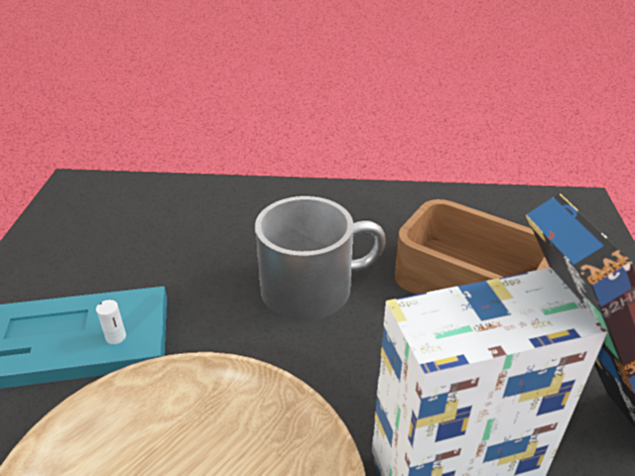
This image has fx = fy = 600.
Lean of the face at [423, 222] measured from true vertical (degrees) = 1
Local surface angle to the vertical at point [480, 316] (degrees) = 90
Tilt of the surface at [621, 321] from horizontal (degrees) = 90
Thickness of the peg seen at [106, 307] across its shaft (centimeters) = 1.5
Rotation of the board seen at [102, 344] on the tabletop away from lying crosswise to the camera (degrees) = 10
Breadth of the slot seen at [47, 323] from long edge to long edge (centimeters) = 2.3
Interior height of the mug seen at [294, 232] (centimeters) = 6.8
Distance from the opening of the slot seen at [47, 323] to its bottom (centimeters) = 0.3
